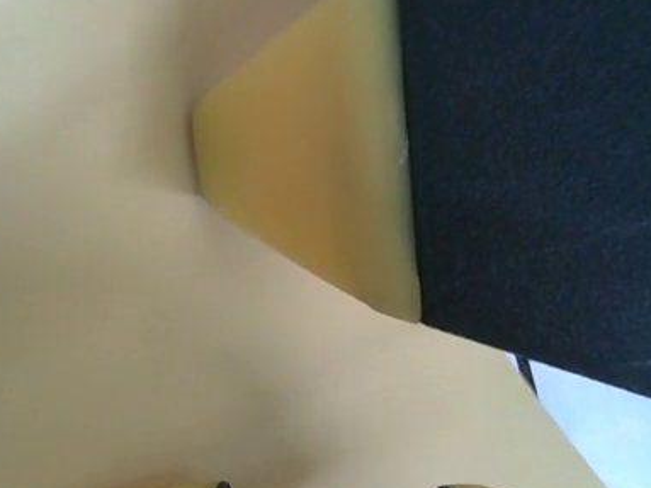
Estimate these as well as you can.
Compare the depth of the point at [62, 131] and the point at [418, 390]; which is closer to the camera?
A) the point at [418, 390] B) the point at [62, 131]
B
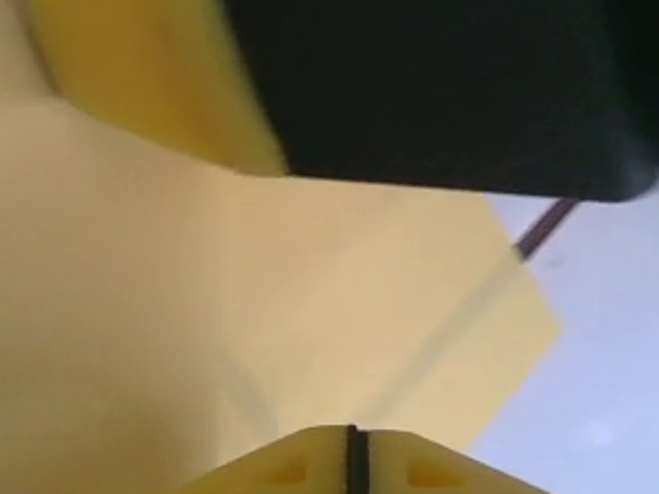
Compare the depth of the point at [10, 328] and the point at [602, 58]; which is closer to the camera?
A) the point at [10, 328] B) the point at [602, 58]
B
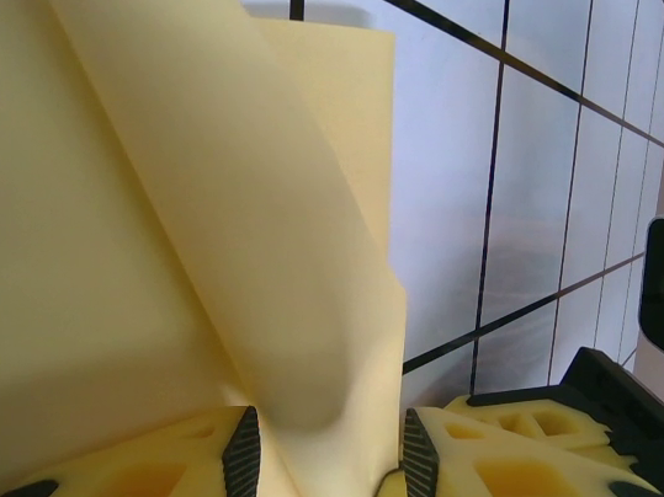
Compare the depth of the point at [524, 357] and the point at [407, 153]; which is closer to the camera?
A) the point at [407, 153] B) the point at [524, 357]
A
